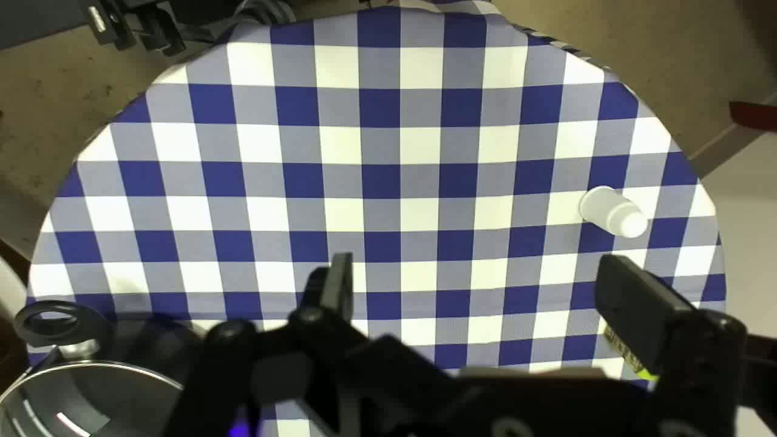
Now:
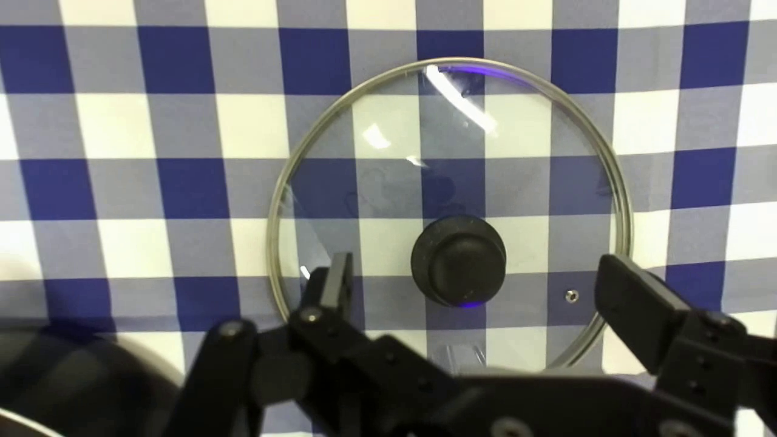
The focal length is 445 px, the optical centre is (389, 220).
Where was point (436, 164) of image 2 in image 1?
[373, 235]
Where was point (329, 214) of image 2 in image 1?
[312, 260]
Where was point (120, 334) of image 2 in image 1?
[193, 320]
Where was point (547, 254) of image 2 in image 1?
[437, 282]
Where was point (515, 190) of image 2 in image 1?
[419, 249]
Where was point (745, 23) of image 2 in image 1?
[552, 163]
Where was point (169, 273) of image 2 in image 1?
[220, 289]
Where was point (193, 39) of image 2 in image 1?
[233, 168]
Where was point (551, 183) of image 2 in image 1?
[439, 245]
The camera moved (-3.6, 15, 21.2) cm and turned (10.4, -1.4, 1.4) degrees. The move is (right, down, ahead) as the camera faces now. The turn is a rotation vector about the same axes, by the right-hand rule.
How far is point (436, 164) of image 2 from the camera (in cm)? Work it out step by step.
Match in image 1: (373, 235)
Lens distortion: small
With the camera's turn undone = (373, 235) rotated by (-10.4, 1.4, -1.4) degrees = (385, 318)
Shift in y = 318 - 164 = 154 px
Pixels from centre = 318 - 220 = 98 px
Depth = (focal length * move down - pixels from centre * move ahead) / shift = (445 * 15 - 98 * 21.2) / 154 = (6675 - 2077.6) / 154 = 4597.4 / 154 = 29.9 cm
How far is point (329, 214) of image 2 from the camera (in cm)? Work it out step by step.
Match in image 1: (312, 260)
Lens distortion: small
With the camera's turn undone = (312, 260) rotated by (-10.4, 1.4, -1.4) degrees = (323, 345)
Shift in y = 345 - 214 = 131 px
Pixels from centre = 345 - 220 = 125 px
Depth = (focal length * move down - pixels from centre * move ahead) / shift = (445 * 15 - 125 * 21.2) / 131 = (6675 - 2650) / 131 = 4025 / 131 = 30.7 cm
